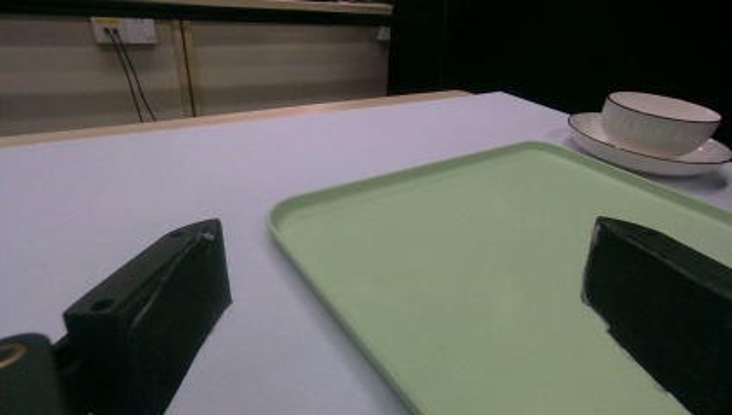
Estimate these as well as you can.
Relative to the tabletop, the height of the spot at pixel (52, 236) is 0 mm.
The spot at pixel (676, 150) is 34 mm above the tabletop.
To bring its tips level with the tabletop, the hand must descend 104 mm.
